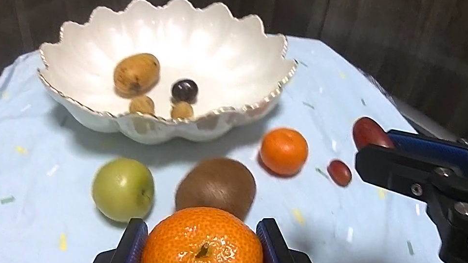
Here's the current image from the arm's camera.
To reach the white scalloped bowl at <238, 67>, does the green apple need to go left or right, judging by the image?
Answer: Right.
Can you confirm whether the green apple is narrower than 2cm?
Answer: No.
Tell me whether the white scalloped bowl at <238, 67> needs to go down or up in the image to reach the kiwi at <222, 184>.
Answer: Down.
